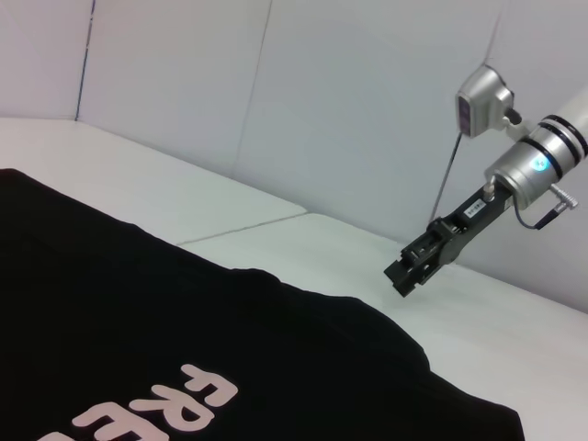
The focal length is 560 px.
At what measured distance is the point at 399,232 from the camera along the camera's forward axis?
2.941 feet

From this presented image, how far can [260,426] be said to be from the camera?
35.8cm

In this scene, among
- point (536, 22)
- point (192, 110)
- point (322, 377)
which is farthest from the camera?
point (192, 110)

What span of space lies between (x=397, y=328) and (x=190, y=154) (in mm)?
608

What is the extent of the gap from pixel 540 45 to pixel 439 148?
0.190 metres

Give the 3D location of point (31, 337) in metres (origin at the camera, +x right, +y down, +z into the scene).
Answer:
(-0.177, 0.079, 0.391)

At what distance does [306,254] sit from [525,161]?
279 millimetres

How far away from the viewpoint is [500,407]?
0.442 meters

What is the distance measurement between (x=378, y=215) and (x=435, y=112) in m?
0.182

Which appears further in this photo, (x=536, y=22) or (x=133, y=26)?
(x=133, y=26)

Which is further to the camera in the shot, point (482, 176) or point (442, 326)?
point (482, 176)

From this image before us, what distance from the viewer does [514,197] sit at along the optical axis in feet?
1.928

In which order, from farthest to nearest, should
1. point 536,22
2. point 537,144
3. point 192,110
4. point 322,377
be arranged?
point 192,110 > point 536,22 > point 537,144 > point 322,377

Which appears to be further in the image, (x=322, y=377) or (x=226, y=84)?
(x=226, y=84)

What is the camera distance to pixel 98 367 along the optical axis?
377 mm

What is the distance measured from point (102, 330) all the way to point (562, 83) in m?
0.675

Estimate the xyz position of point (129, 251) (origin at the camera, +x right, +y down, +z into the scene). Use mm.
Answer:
(-162, 29, 574)

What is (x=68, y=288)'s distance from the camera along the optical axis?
1.541ft

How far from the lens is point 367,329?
0.523m

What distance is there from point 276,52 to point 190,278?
511 mm

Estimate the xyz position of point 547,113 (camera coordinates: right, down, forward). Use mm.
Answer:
(358, -152, 781)

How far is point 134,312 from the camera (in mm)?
458

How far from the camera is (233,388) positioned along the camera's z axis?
39.1 cm
